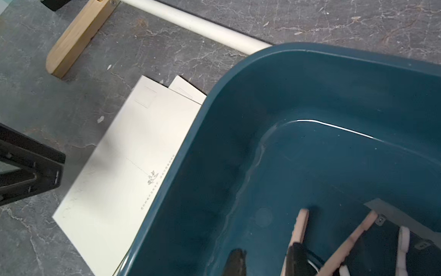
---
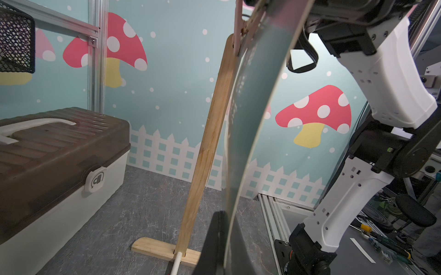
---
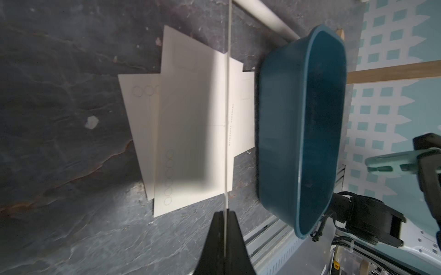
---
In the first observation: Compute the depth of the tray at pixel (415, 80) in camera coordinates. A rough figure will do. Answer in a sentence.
The estimated depth of the tray at pixel (415, 80) from the camera is 11 cm.
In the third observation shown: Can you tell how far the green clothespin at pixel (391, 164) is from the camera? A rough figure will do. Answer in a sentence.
The depth at the green clothespin at pixel (391, 164) is 18 cm.
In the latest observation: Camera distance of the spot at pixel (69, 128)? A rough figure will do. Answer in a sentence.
The depth at the spot at pixel (69, 128) is 9 cm.
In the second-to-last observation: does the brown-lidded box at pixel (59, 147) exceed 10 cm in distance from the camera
yes
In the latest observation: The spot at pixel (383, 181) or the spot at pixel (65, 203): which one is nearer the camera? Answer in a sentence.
Of the spot at pixel (383, 181) and the spot at pixel (65, 203), the lower depth value goes to the spot at pixel (65, 203).
